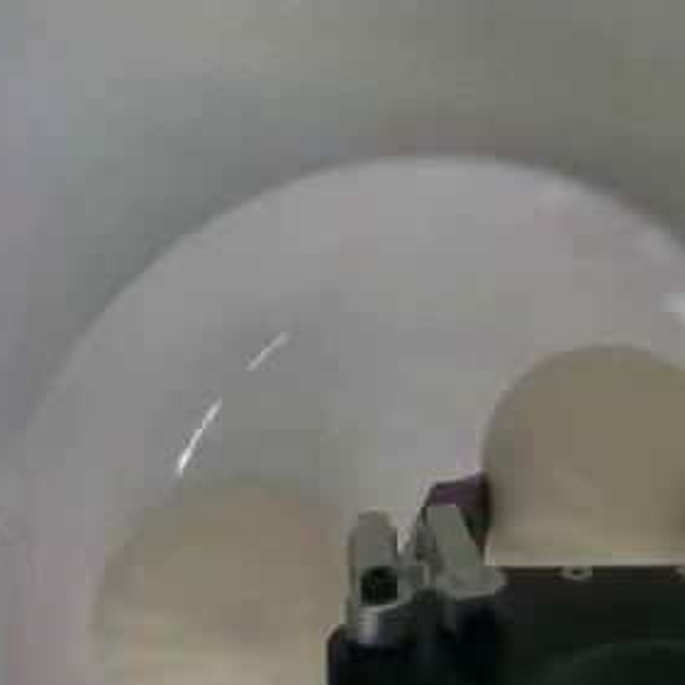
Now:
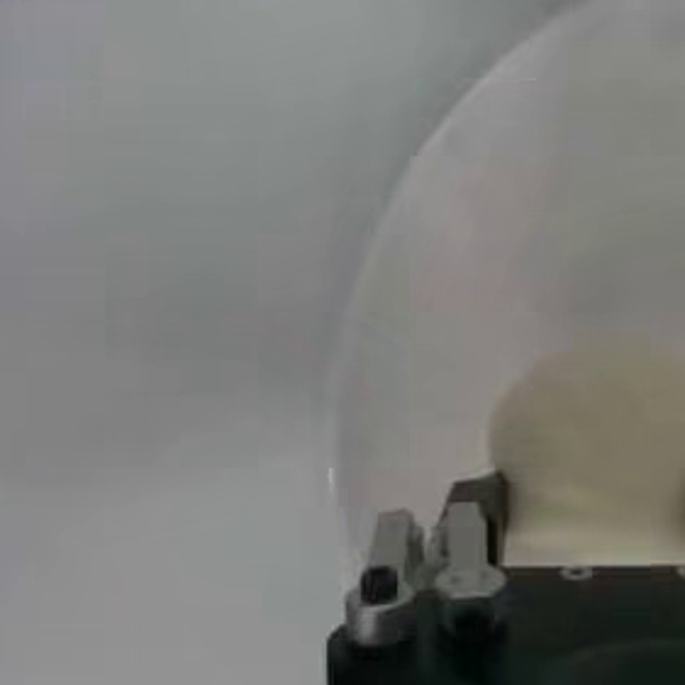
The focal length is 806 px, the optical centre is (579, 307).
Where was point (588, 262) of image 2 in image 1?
[259, 419]
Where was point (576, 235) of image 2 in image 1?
[246, 396]
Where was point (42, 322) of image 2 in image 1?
out of view
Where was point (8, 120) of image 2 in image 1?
out of view
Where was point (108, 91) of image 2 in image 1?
out of view
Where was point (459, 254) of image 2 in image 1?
[126, 421]
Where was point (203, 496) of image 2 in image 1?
out of view
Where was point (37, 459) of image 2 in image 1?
out of view
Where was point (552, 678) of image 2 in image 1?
on the gripper
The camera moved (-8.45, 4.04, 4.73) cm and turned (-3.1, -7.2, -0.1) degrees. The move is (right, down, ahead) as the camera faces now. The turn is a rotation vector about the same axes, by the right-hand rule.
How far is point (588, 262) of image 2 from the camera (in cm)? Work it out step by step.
In image 1: (259, 419)
Lens distortion: small
With the camera's turn undone = (259, 419) rotated by (3.1, 7.2, 0.1) degrees = (373, 371)
Shift in x = 373 - 588 = -215 px
Pixels from centre = 373 - 579 = -206 px
Depth = (focal length · move right - pixels from centre · move ahead) / shift = (806 · (-8.45) - (-206) · 4.73) / (-215) = (-6810.7 - (-974.38)) / (-215) = -5836.32 / (-215) = 27.1 cm
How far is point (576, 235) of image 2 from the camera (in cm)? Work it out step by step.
In image 1: (246, 396)
Lens distortion: small
With the camera's turn undone = (246, 396) rotated by (3.1, 7.2, 0.1) degrees = (360, 349)
Shift in x = 360 - 576 = -216 px
Pixels from centre = 360 - 579 = -219 px
Depth = (focal length · move right - pixels from centre · move ahead) / shift = (806 · (-8.45) - (-219) · 4.73) / (-216) = (-6810.7 - (-1035.87)) / (-216) = -5774.83 / (-216) = 26.7 cm
